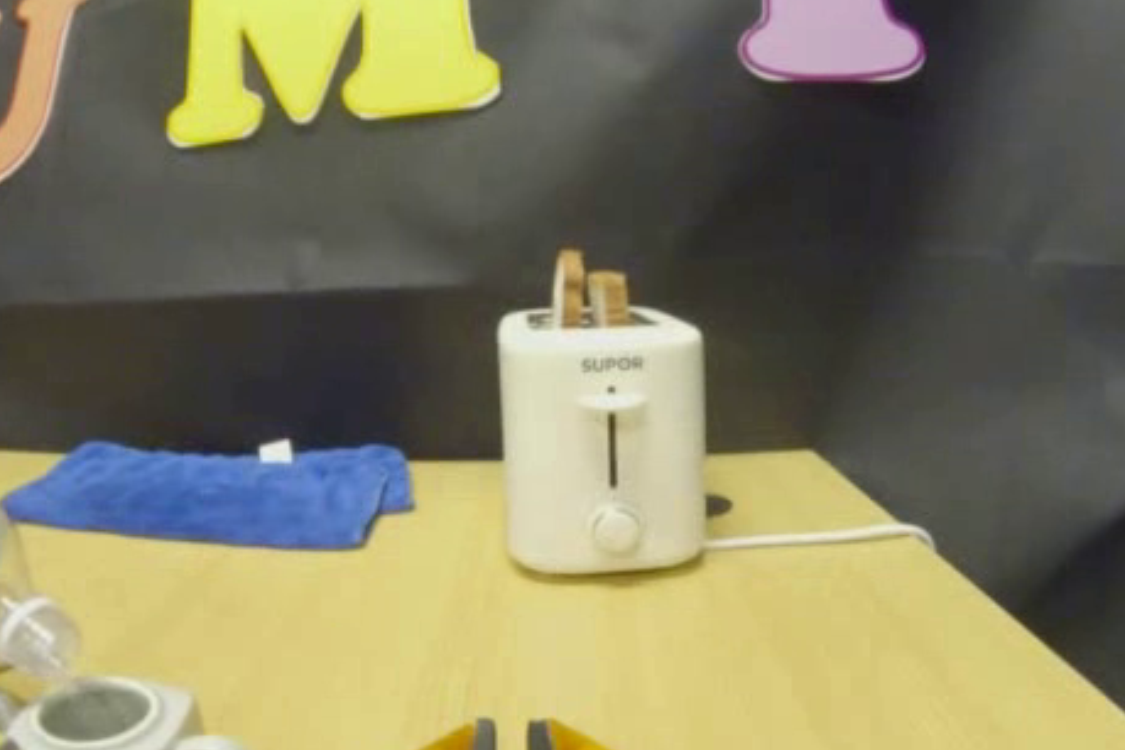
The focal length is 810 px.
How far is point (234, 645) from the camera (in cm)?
41.0
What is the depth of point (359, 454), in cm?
76.2
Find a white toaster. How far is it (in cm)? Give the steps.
Location: (599, 383)
Edges: (504, 442), (705, 435)
Size in pixels = sqrt((705 - 504)^2 + (442 - 435)^2) = 201 px
Physical size ≈ 12.2 cm
Distance from the camera = focal length * physical size / size in pixels = 810 * 12.2 / 201 = 49.2 cm
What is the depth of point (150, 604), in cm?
45.9
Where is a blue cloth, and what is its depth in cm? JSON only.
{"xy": [238, 501], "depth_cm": 62.9}
